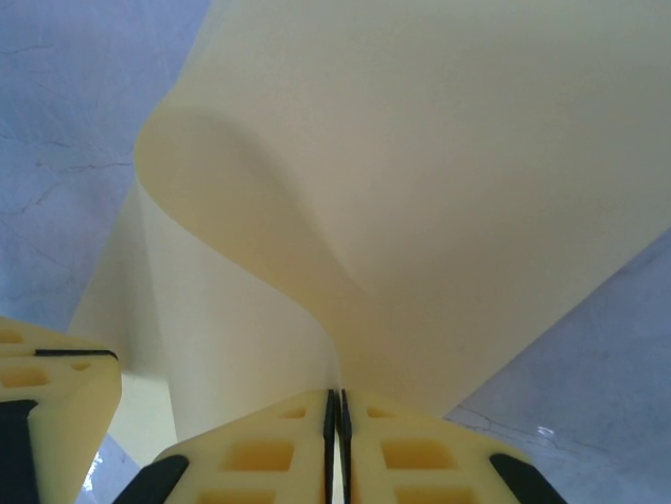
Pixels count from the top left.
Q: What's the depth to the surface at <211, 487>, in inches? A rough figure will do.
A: 2 in
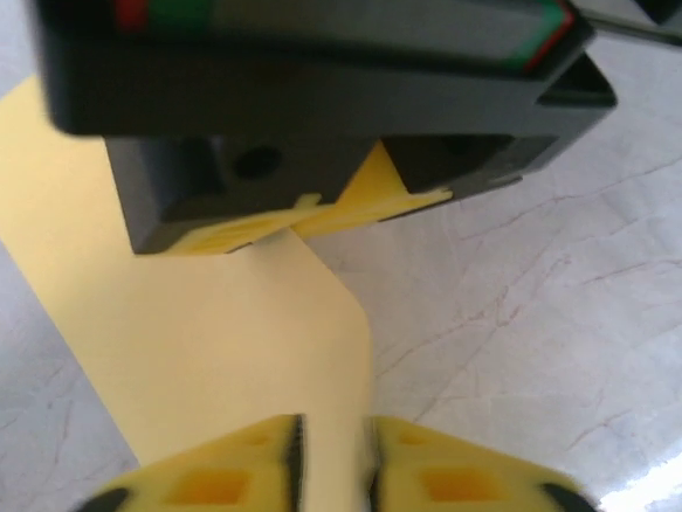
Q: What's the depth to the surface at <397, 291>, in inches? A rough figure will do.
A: 5 in
